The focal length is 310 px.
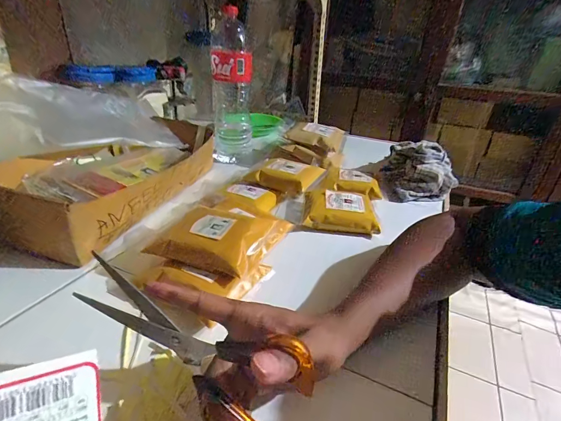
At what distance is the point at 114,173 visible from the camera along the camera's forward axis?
49.7 centimetres

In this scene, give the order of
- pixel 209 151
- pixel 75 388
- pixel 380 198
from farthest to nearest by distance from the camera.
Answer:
pixel 209 151 → pixel 380 198 → pixel 75 388

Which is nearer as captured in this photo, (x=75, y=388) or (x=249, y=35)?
(x=75, y=388)

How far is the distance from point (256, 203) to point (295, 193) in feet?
0.247

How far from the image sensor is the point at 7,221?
1.224ft

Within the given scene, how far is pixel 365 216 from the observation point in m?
0.504

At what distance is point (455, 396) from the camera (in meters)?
1.066

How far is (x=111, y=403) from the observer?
258mm

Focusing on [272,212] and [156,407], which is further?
[272,212]

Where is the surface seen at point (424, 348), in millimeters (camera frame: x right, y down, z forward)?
(152, 145, 331)

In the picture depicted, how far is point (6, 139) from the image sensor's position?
17.25 inches

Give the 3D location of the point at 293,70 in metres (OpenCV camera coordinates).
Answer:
(0.058, -0.638, 1.435)

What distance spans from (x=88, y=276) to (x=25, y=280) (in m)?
0.070

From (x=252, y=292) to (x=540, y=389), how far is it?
1.287m

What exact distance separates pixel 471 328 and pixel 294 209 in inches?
48.34

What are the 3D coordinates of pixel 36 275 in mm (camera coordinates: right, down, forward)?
(-296, 78, 382)

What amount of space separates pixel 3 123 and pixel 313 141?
1.735ft

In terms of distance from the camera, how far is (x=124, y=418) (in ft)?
0.799

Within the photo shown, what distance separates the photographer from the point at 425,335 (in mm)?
334

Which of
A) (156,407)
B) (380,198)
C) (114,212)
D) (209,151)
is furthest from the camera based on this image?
(209,151)

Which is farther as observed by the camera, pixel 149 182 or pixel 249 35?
pixel 249 35

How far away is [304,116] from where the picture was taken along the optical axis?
1.138m

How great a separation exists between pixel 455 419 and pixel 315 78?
1.183 metres
